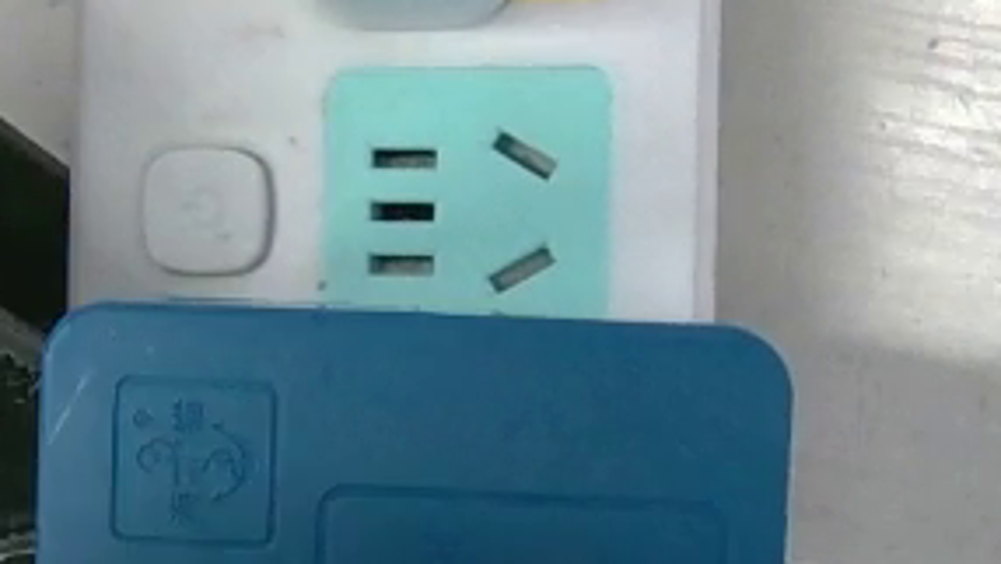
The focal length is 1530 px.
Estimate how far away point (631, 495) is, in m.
0.113
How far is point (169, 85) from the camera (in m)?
0.179
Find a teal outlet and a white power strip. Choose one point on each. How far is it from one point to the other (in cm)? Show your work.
Teal outlet: at (463, 148), depth ≈ 17.3 cm
White power strip: at (246, 103), depth ≈ 17.7 cm
Gap in the image plane ≈ 2.6 cm
Depth gap = 17.7 − 17.3 = 0.4 cm
Total distance = √(gap in the image plane² + depth gap²) = √(2.6² + 0.4²) = 2.6 cm
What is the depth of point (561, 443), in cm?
11.3
